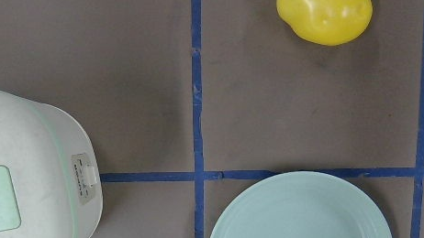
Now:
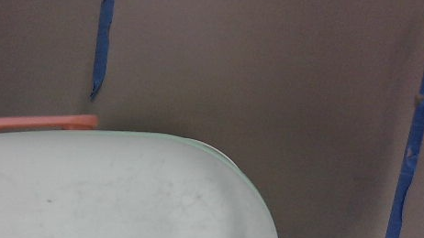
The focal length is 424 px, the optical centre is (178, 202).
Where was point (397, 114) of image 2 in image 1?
[181, 64]
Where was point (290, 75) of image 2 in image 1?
[104, 49]
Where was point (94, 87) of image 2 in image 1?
out of view
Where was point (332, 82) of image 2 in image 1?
[133, 50]
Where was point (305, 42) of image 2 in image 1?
[108, 25]
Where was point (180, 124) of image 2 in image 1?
[36, 97]
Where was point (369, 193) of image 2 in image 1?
[175, 122]
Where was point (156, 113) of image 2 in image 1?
[18, 92]
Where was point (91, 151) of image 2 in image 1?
out of view
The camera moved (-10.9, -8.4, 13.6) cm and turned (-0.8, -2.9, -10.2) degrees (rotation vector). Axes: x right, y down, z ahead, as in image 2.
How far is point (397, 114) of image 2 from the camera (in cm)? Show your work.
Match in image 1: (181, 64)
Lens distortion: small
Corrected for the turn = (181, 64) rotated by (0.8, 2.9, 10.2) degrees = (228, 62)
Parallax in x = 228 - 397 = -169 px
Pixels from centre = 228 - 178 = 50 px
Depth = (focal length × move right - pixels from centre × move ahead) / parallax = (424 × (-10.9) - 50 × 13.6) / (-169) = (-4621.6 - 680) / (-169) = -5301.6 / (-169) = 31.4 cm
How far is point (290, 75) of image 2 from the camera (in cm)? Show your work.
Match in image 1: (104, 49)
Lens distortion: small
Corrected for the turn = (104, 49) rotated by (0.8, 2.9, 10.2) degrees = (154, 34)
Parallax in x = 154 - 290 = -136 px
Pixels from centre = 154 - 178 = -24 px
Depth = (focal length × move right - pixels from centre × move ahead) / parallax = (424 × (-10.9) - (-24) × 13.6) / (-136) = (-4621.6 - (-326.4)) / (-136) = -4295.2 / (-136) = 31.6 cm
